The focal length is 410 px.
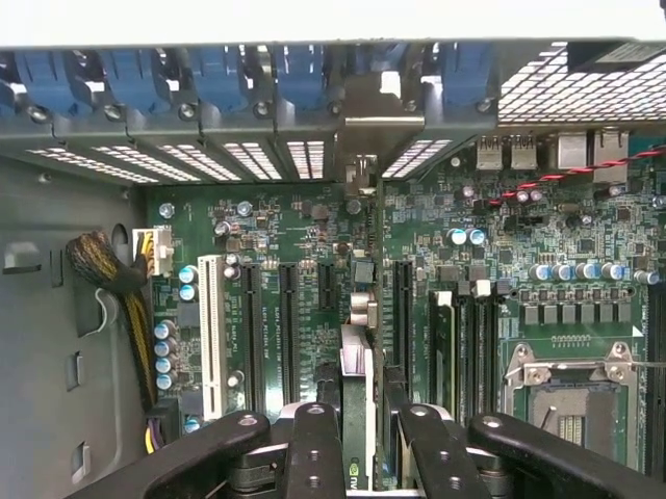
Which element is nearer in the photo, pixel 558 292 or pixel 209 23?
pixel 209 23

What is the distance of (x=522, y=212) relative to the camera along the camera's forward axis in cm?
22.4

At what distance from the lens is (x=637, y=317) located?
0.750 ft

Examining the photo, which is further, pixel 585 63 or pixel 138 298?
pixel 138 298

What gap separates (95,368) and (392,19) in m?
0.18

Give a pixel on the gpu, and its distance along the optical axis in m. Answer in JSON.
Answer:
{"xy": [357, 394], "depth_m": 0.131}

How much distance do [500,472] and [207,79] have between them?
0.12 metres

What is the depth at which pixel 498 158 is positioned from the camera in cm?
20.7

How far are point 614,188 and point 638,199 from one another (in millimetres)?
27

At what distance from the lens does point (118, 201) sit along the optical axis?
201mm

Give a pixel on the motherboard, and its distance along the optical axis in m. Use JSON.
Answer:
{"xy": [312, 250], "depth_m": 0.223}

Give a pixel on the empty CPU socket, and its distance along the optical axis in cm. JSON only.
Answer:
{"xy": [579, 388], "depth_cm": 22.7}

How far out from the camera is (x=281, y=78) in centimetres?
10.0

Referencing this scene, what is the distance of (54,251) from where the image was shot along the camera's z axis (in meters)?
0.15

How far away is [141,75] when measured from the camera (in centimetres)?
9.8

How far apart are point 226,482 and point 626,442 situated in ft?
0.80

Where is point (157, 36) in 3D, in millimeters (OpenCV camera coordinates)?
(-30, -38, 70)

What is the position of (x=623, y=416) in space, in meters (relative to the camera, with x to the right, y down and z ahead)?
(0.166, 0.092, 0.230)

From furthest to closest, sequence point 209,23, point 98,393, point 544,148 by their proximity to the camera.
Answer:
point 544,148, point 98,393, point 209,23

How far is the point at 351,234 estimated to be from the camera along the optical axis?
0.22 meters

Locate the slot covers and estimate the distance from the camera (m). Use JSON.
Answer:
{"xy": [260, 157], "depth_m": 0.149}
